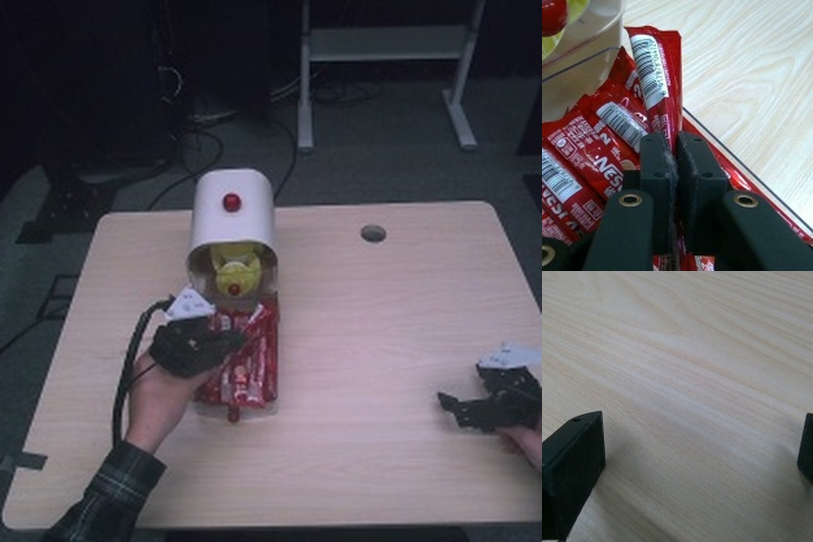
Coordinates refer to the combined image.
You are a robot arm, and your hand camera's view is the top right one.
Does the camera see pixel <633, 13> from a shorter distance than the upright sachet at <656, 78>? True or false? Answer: False.
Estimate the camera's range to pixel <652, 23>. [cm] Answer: 33.3 centimeters.
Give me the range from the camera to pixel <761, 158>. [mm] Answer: 247 millimeters.
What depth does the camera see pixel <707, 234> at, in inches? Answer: 3.1 inches.
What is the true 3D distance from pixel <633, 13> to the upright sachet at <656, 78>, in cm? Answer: 26.2 centimeters.
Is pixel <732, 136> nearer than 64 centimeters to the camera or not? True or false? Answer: True.
